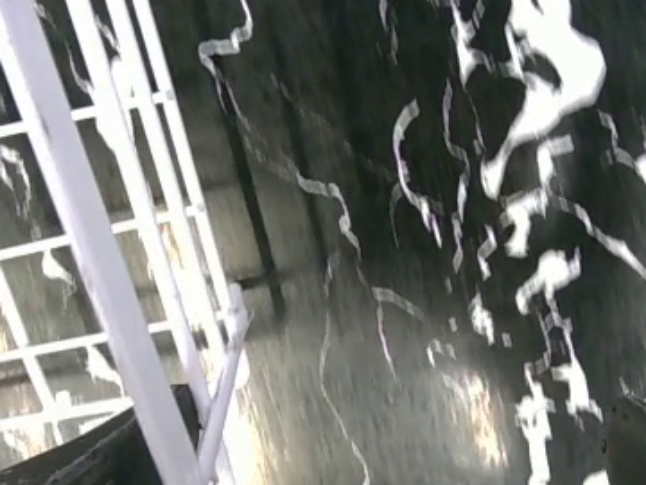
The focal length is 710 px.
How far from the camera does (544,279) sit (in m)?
0.210

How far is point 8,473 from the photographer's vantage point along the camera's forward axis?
4.04 inches

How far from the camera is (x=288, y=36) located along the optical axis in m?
0.206

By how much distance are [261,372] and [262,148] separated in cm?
7.1

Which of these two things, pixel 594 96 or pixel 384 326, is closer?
pixel 594 96

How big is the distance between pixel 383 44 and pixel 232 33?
0.042 m

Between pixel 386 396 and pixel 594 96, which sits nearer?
pixel 594 96

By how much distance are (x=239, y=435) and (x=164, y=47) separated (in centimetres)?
12.3

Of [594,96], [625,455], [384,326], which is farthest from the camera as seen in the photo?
[384,326]

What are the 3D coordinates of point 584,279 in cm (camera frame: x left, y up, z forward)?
(-8.0, -1.1, 20.8)

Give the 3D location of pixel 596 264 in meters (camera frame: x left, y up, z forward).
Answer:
(-0.083, -0.007, 0.206)

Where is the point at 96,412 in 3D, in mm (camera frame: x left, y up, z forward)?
(76, -57, 241)

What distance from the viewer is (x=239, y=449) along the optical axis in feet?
0.777

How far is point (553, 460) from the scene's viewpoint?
222mm

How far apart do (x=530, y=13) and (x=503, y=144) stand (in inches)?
1.41

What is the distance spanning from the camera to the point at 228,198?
0.715 ft

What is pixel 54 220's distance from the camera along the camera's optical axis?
0.747ft

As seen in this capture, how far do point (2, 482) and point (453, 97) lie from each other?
0.496 feet

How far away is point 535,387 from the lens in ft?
0.713

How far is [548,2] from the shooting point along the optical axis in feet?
0.635

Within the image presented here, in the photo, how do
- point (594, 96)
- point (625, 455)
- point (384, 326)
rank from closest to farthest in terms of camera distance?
point (625, 455)
point (594, 96)
point (384, 326)

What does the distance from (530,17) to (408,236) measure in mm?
70
